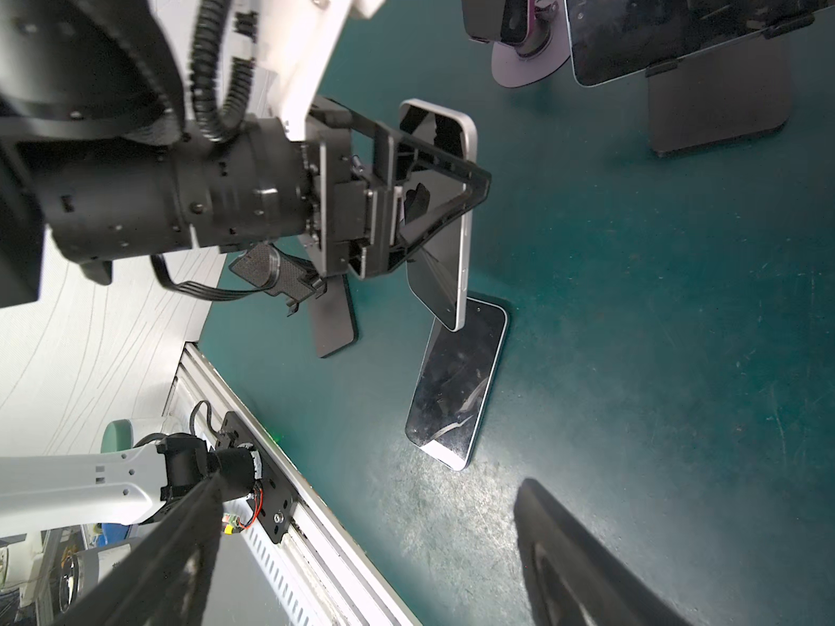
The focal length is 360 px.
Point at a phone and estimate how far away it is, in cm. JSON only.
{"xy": [461, 355], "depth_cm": 33.7}
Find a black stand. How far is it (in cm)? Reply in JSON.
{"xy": [722, 99], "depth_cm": 24.7}
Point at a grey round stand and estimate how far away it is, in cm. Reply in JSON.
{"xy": [514, 71], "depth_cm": 35.9}
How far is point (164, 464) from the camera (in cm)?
39.9
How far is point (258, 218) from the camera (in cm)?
16.8
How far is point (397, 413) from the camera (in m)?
0.382
